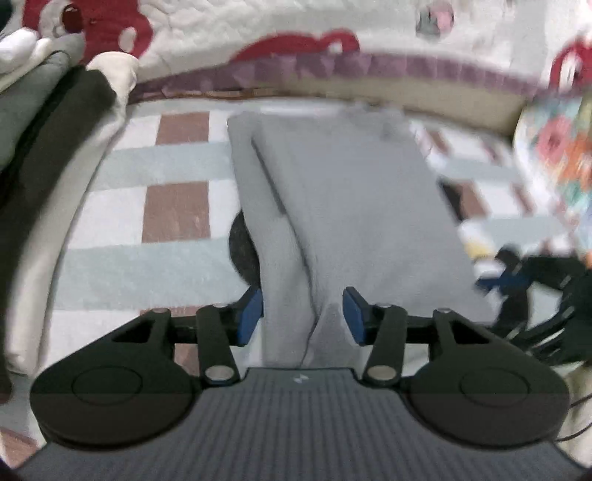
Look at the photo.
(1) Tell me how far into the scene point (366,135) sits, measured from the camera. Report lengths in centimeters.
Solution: 36.5 centimeters.
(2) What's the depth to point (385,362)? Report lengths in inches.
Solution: 2.5 inches.
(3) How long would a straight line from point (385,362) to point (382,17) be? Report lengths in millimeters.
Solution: 437 millimeters.
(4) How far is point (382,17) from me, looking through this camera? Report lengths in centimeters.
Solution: 30.7 centimeters.
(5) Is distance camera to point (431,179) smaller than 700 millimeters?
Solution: Yes.
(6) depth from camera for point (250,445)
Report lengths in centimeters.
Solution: 3.8 centimeters.
